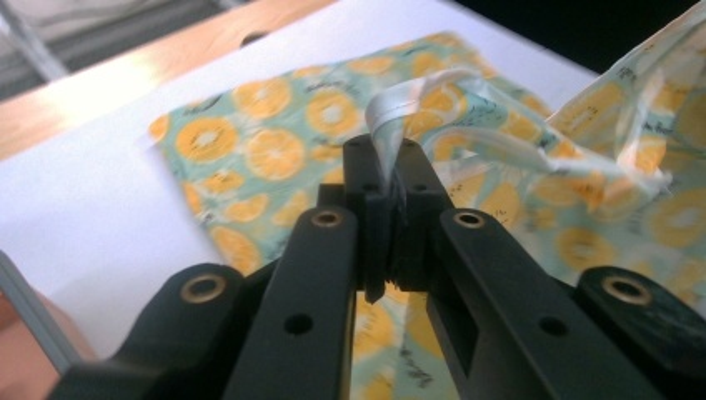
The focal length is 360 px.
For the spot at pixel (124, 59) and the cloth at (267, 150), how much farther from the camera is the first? 9.1 cm
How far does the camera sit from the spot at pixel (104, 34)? 137.1 cm
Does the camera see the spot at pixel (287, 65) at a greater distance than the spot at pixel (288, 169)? Yes
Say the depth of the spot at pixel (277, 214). 27.0 cm
